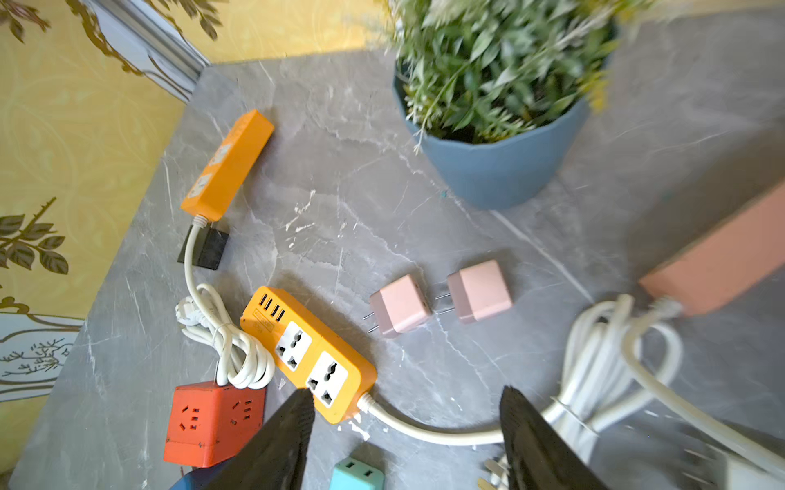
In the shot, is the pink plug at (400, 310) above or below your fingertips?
In the shot, the pink plug at (400, 310) is above the fingertips.
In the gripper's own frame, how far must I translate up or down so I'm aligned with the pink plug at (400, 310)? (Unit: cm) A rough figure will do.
The up/down offset of the pink plug at (400, 310) from the tool axis, in the gripper frame, is 7 centimeters down.
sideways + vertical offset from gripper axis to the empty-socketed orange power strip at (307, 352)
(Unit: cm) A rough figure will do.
Aligning the claw with the empty-socketed orange power strip at (307, 352) in the gripper's frame takes 9 centimeters left and 11 centimeters down.
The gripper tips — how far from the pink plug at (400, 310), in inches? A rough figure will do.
roughly 6 inches
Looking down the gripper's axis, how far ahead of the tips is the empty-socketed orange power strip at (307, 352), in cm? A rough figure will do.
The empty-socketed orange power strip at (307, 352): 13 centimeters.
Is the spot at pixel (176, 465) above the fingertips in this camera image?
No.
